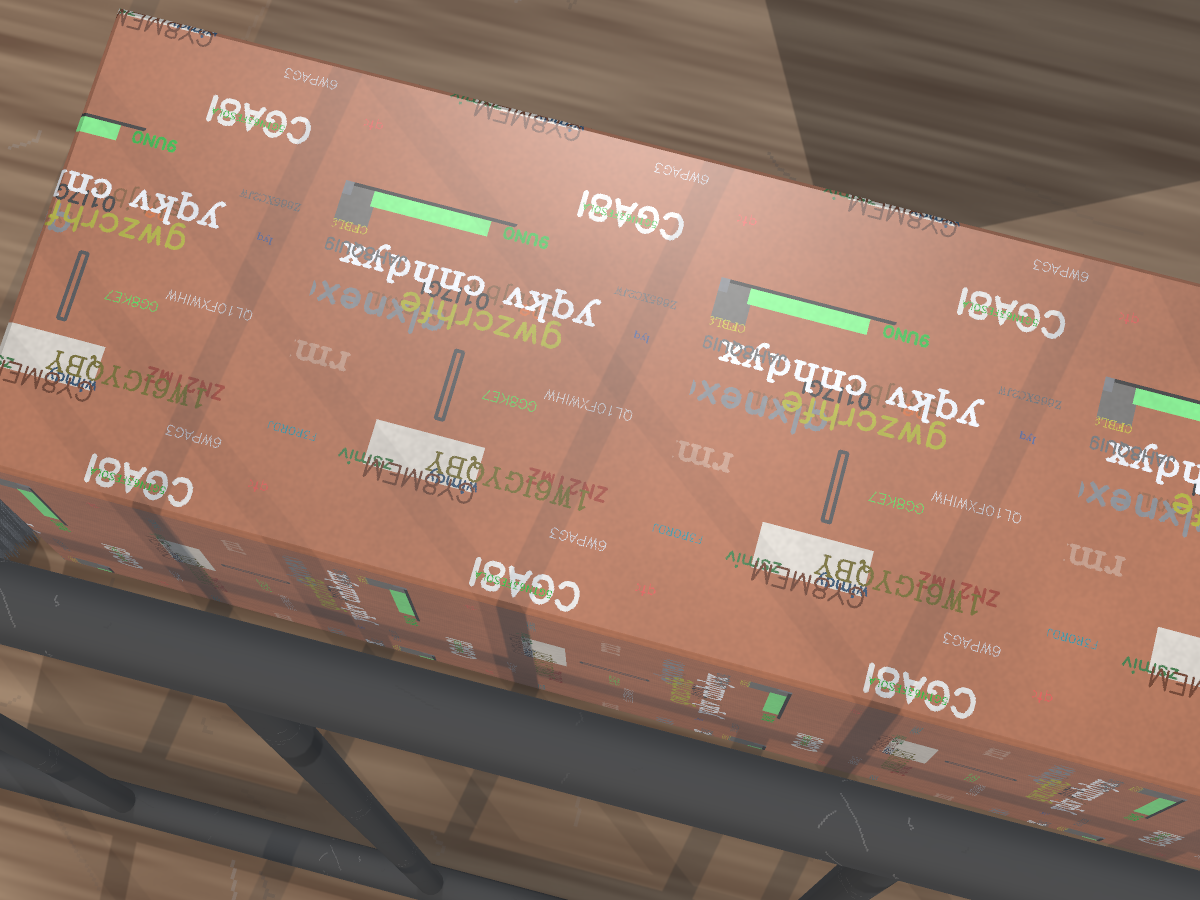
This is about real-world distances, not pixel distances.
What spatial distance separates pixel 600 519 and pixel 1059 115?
5.33 inches

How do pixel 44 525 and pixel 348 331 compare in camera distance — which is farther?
pixel 44 525

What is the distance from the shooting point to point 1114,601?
0.32 meters

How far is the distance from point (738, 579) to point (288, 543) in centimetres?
6.1

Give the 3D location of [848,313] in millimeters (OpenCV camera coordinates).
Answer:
(35, -19, 333)

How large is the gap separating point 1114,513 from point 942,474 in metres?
0.02

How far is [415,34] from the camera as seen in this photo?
1.367ft

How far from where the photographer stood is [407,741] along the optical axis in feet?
0.55

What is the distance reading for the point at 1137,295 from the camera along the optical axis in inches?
13.14

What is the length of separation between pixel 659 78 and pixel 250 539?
5.14 inches

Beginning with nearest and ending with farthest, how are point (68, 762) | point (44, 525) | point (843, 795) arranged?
point (843, 795), point (68, 762), point (44, 525)

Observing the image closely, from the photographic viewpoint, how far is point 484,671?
385 millimetres

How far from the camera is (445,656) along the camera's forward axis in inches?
14.99

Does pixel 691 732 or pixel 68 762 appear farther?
pixel 691 732

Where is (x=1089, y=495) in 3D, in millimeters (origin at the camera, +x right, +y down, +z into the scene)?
(67, 6, 327)

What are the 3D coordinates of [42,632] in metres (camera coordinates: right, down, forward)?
(-0.039, 0.013, 0.168)

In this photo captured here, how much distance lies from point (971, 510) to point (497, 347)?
0.227ft

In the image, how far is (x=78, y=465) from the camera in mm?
328

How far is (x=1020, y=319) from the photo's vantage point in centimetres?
33.3

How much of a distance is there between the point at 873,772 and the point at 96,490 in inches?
5.12

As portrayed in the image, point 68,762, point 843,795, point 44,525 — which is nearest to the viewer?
point 843,795

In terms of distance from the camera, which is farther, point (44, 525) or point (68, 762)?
point (44, 525)

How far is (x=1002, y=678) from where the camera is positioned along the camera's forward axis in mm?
320
